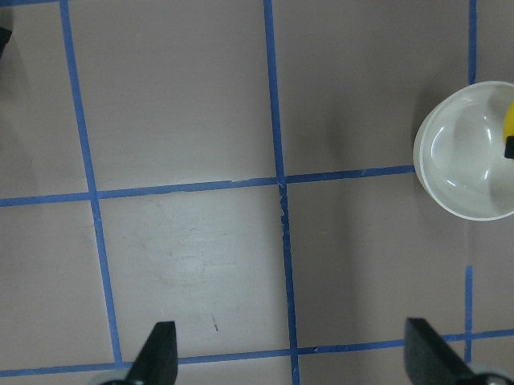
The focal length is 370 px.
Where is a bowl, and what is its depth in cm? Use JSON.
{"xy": [464, 172], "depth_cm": 47.1}
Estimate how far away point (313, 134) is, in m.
0.466
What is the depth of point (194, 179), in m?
0.473
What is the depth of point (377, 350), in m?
0.515
